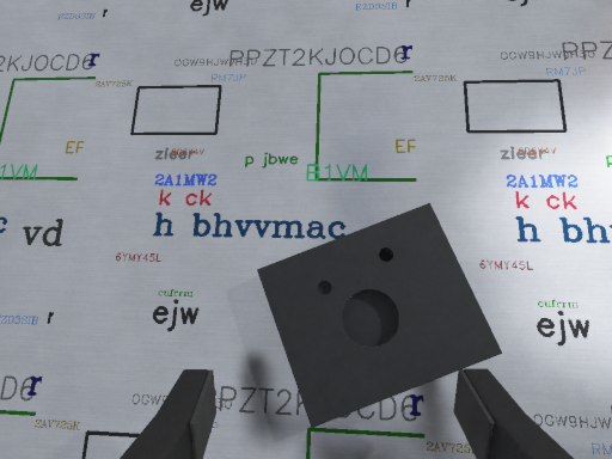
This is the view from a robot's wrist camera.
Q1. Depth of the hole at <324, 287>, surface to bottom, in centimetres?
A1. 0.3 cm

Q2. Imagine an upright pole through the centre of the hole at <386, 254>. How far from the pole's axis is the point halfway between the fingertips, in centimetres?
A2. 5.8 cm

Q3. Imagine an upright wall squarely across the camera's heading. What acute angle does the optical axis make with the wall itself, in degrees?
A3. 15 deg

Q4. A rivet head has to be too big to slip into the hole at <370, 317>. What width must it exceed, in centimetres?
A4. 2.4 cm

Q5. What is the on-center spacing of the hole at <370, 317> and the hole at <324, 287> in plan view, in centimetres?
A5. 2.3 cm

